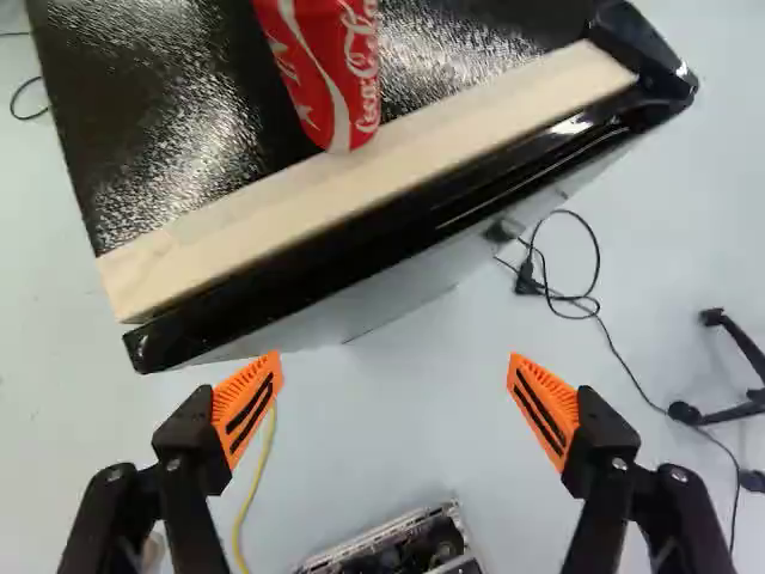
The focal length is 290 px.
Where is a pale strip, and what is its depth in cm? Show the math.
Position in the image: (285, 208)
Edge pixels: (108, 293), (609, 55)
Apparent span = sqrt((609 - 108)^2 + (293 - 55)^2) = 555 px
Physical span: about 42.3 cm
Distance = focal length * physical span / apparent span = 290 * 42.3 / 555 = 22.1 cm
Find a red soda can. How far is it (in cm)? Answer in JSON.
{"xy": [323, 41], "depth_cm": 13.0}
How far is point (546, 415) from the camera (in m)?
0.136
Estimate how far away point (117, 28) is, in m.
0.223
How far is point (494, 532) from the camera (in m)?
0.898
